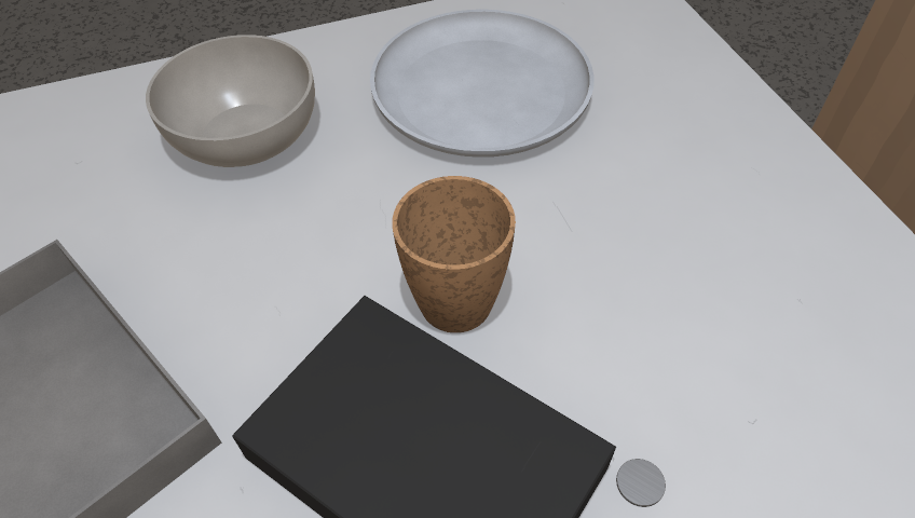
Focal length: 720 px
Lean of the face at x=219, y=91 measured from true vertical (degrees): 43
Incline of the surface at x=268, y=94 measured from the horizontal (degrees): 40
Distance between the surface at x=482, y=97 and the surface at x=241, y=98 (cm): 16.6
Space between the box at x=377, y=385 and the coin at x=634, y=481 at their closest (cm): 0.5
